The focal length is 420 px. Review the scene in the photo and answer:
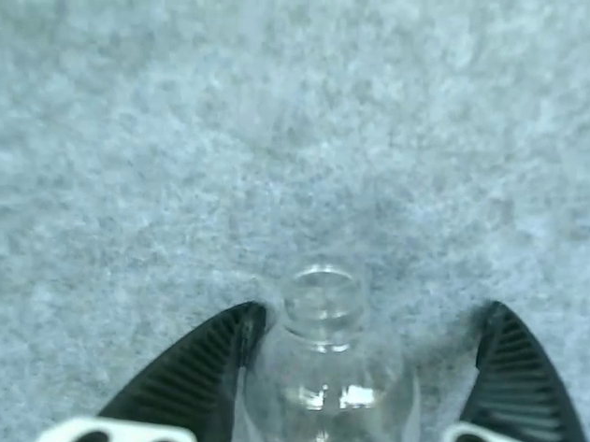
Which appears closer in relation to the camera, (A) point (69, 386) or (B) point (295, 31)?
(B) point (295, 31)

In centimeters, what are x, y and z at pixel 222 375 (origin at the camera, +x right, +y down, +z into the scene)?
(-1.6, 3.3, 9.1)

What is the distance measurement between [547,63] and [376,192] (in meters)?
0.047

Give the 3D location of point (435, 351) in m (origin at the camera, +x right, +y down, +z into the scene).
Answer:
(0.040, 0.037, 0.119)

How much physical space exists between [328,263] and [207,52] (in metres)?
0.058

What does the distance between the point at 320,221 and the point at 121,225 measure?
0.051 meters

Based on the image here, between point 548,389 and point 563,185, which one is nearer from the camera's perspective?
point 548,389

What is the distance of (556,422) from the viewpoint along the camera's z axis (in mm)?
73

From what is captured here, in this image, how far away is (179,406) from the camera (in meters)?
0.080

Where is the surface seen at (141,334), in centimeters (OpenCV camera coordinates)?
(-4.3, 3.2, 12.0)

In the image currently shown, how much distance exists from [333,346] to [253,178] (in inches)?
1.82

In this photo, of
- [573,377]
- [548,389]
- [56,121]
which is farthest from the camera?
[573,377]

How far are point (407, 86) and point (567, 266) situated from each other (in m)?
0.064

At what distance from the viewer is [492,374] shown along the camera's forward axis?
87mm

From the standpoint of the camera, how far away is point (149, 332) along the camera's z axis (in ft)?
0.391

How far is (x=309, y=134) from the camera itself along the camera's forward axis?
9.9 centimetres

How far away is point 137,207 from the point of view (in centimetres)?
10.7

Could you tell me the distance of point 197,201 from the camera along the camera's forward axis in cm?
10.6

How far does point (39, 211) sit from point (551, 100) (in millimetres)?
125

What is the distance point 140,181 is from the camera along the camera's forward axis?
0.342ft

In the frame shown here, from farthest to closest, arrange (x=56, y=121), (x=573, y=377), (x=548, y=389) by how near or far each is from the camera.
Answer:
(x=573, y=377)
(x=56, y=121)
(x=548, y=389)

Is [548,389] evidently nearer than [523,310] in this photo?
Yes

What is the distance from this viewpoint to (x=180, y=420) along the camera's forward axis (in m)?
0.077
